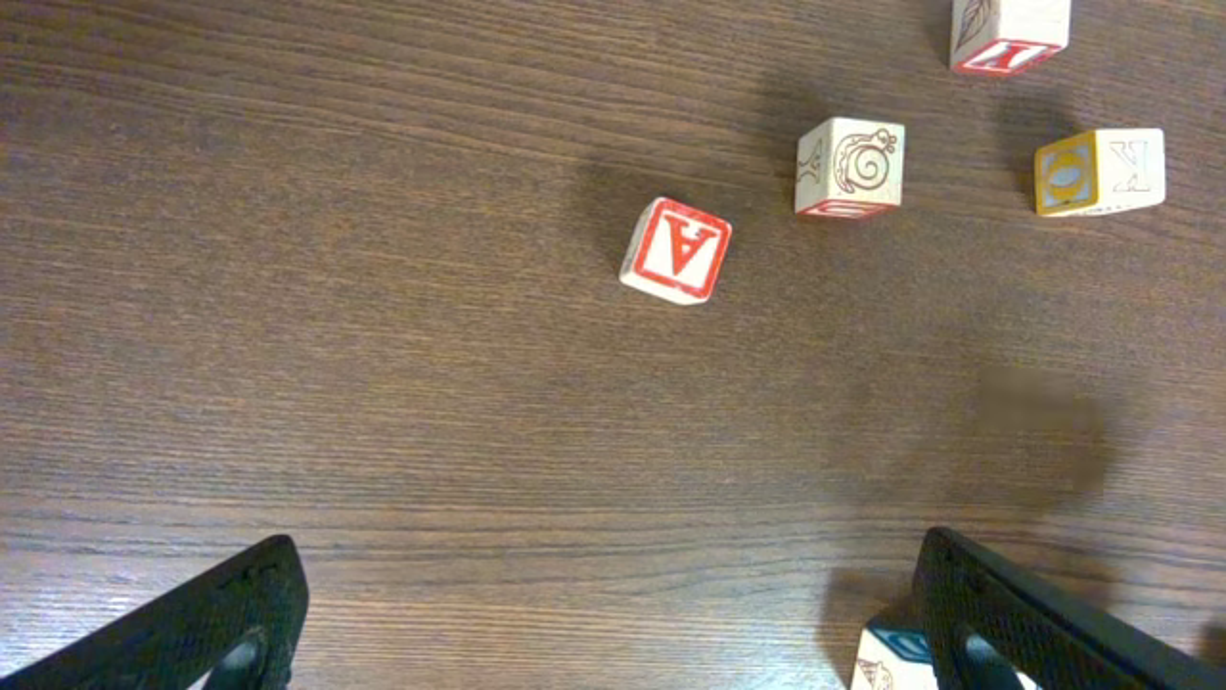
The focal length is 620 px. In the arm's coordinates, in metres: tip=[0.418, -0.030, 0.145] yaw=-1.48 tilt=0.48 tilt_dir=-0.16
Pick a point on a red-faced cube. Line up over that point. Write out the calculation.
Red-faced cube: at (675, 250)
Going straight down, the gripper lands at: (560, 434)
Gap right in the image: about 0.038 m
Gap up in the image: about 0.070 m
Image right, in the arm's axes = (cos(yaw), sin(yaw)) = (cos(-1.48), sin(-1.48)) = (0.091, -0.996)
Image up, in the arm's axes = (-sin(yaw), cos(yaw)) = (0.996, 0.091)
Move = gap right * image right + gap up * image up = 0.038 * (0.091, -0.996) + 0.070 * (0.996, 0.091) = (0.073, -0.031) m
Target = tip + move = (0.418, -0.030) + (0.073, -0.031) = (0.491, -0.061) m
Length of the move = sqrt(0.073^2 + (-0.031)^2) = 0.079 m
Lined up before moving (within 0.02 m)? 0.079 >= 0.02, so no
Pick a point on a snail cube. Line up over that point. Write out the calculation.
Snail cube: at (851, 167)
Going straight down, the gripper lands at: (560, 434)
Gap right in the image: about 0.106 m
Gap up in the image: about 0.103 m
Image right, in the arm's axes = (cos(yaw), sin(yaw)) = (cos(-1.48), sin(-1.48)) = (0.091, -0.996)
Image up, in the arm's axes = (-sin(yaw), cos(yaw)) = (0.996, 0.091)
Move = gap right * image right + gap up * image up = 0.106 * (0.091, -0.996) + 0.103 * (0.996, 0.091) = (0.112, -0.096) m
Target = tip + move = (0.418, -0.030) + (0.112, -0.096) = (0.530, -0.126) m
Length of the move = sqrt(0.112^2 + (-0.096)^2) = 0.148 m
Lined up before moving (within 0.02 m)? 0.148 >= 0.02, so no
